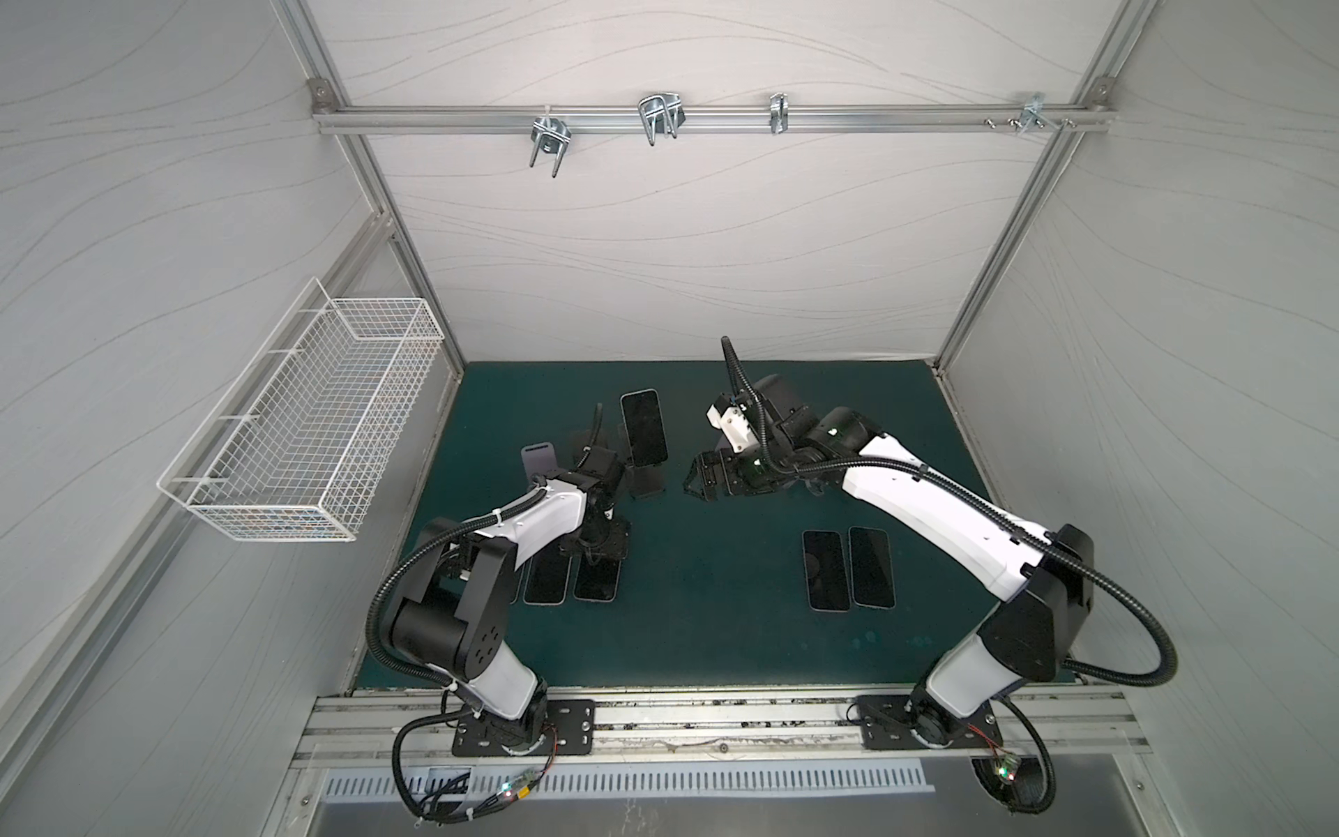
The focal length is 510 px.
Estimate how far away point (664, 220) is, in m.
0.97
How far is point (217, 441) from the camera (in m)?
0.60
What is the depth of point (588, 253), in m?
1.05
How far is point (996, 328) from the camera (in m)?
1.11
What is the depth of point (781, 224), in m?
0.98
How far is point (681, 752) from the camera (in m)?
0.73
